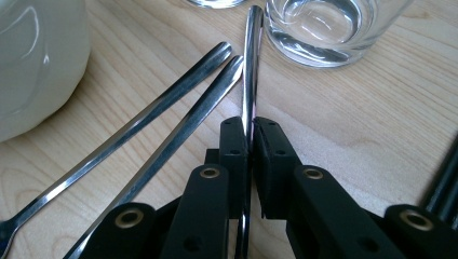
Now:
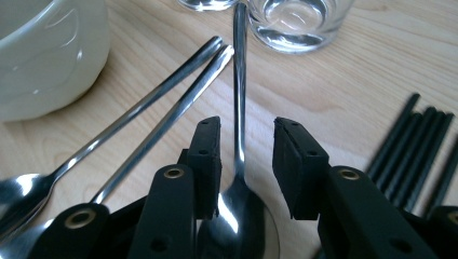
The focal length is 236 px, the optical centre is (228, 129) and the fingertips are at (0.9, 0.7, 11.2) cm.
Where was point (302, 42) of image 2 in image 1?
[329, 56]
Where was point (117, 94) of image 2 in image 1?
[99, 112]
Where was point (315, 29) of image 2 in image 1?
[345, 41]
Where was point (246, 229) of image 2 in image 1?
out of view
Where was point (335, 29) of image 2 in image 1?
[369, 45]
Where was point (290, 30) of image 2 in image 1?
[313, 40]
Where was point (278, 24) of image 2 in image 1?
[299, 30]
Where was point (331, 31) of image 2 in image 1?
[364, 48]
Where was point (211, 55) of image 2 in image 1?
[217, 66]
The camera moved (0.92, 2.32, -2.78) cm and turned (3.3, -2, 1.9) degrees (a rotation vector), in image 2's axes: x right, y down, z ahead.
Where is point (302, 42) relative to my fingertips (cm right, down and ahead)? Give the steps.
In image 1: (329, 56)
Lens distortion: small
Corrected for the turn = (329, 56) rotated by (-3.3, 2, -1.9) degrees = (335, 66)
Shift in x = 335 − 302 = 33 px
Pixels from centre = 335 − 228 = 107 px
Depth = (focal length × move right − pixels from centre × move ahead) ÷ shift = (236 × 0.92 − 107 × (-2.78)) ÷ 33 = (217.12 − (-297.46)) ÷ 33 = 514.58 ÷ 33 = 15.6 cm
Right of the camera = (x − centre x) × depth ÷ focal length = (302 − 228) × 15.6 ÷ 236 = 4.9 cm
Down from the camera = (y − centre y) × depth ÷ focal length = (42 − 129) × 15.6 ÷ 236 = -5.8 cm
From the fingertips = (right, down, depth) − fingertips = (4.9, -5.8, 15.6) − (0.9, 0.7, 11.2) = (4.0, -6.5, 4.4) cm
Between the fingers? no
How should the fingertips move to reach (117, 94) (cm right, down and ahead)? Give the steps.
In image 1: (99, 112)
Lens distortion: small
Corrected for the turn = (99, 112) rotated by (-3.3, 2, -1.9) degrees = (109, 130)
Shift in y = 130 − 94 = 36 px
Pixels from centre = 130 − 129 = 1 px
Depth = (focal length × move down − pixels from centre × move ahead) ÷ shift = (236 × 2.32 − 1 × (-2.78)) ÷ 36 = (547.52 − (-2.78)) ÷ 36 = 550.3 ÷ 36 = 15.3 cm
Right of the camera = (x − centre x) × depth ÷ focal length = (117 − 228) × 15.3 ÷ 236 = -7.2 cm
Down from the camera = (y − centre y) × depth ÷ focal length = (94 − 129) × 15.3 ÷ 236 = -2.3 cm
From the fingertips = (right, down, depth) − fingertips = (-7.2, -2.3, 15.3) − (0.9, 0.7, 11.2) = (-8.1, -3.0, 4.1) cm
Between the fingers? no
